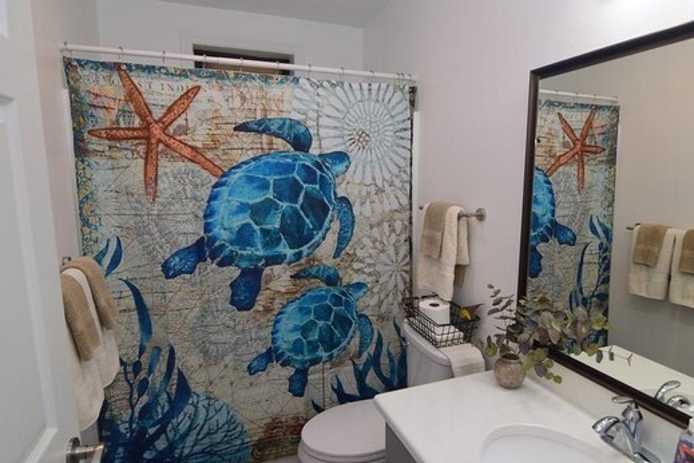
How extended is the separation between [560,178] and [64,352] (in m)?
1.38

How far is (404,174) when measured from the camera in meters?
2.10

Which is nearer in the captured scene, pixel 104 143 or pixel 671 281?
pixel 671 281

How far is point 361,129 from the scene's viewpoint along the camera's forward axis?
1995 millimetres

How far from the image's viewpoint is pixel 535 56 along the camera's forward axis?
128cm

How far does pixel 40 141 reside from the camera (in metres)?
0.85

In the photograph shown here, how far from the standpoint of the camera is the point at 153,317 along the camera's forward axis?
1.82m

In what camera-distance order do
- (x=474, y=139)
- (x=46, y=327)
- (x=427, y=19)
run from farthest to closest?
(x=427, y=19), (x=474, y=139), (x=46, y=327)

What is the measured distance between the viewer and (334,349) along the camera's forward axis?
209 cm

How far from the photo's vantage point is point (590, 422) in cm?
106

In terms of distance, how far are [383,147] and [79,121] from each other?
129 cm

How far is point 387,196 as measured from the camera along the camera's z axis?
2.08 metres

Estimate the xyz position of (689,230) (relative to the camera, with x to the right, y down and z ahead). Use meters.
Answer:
(0.80, 0.00, 0.87)

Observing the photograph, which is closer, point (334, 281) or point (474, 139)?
point (474, 139)

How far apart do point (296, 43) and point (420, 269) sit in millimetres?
1724

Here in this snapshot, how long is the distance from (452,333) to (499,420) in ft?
1.70

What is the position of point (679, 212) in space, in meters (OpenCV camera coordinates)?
(0.79, -0.05, 0.89)

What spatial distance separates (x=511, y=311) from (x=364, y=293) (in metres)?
0.86

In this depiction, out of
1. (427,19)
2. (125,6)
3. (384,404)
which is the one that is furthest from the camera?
(125,6)

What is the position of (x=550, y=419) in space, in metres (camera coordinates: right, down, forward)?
(0.58, 0.53, 1.09)

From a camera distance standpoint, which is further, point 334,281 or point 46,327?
point 334,281

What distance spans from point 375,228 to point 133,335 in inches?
47.6

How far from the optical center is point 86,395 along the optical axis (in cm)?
119
